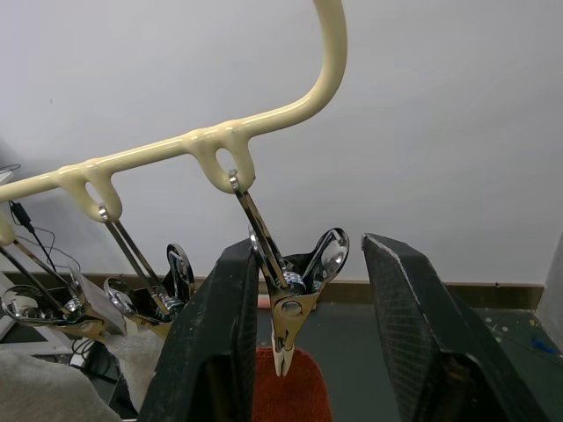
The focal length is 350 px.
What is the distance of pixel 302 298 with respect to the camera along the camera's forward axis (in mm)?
109

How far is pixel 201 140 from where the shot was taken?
0.318 ft

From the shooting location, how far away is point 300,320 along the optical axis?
114 millimetres

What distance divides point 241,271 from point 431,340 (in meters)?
0.042

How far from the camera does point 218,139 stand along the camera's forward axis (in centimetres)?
9.7

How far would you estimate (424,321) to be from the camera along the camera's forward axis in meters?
0.064

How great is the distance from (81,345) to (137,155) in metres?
1.251

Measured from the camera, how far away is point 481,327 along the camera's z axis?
0.063m

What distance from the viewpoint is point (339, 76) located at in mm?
87

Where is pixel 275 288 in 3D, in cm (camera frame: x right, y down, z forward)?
(-0.2, 2.5, 10.8)

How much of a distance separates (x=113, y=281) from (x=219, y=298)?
0.237ft

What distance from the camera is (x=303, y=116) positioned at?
0.095 metres

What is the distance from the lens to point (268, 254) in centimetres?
10.0

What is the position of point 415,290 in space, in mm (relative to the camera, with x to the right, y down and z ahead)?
(27, 17, 70)

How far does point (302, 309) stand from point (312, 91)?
6.7cm

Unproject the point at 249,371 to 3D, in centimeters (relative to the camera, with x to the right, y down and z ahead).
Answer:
(-0.7, 3.5, 7.3)

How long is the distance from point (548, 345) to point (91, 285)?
1.043 m
